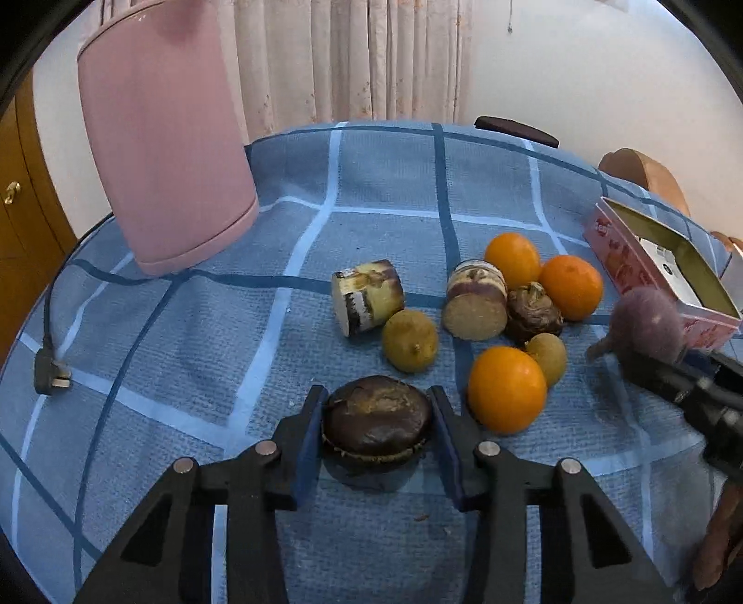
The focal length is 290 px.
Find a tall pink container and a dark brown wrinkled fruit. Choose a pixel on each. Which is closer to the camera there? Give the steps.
Tall pink container: at (179, 200), depth ~ 15.9 cm
Dark brown wrinkled fruit: at (375, 418), depth ~ 9.7 cm
Comparison: 9.7 < 15.9
Answer: dark brown wrinkled fruit
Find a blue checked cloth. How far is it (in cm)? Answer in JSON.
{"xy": [192, 361], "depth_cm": 13.3}
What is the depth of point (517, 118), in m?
1.707
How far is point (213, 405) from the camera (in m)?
0.117
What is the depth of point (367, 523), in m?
0.089
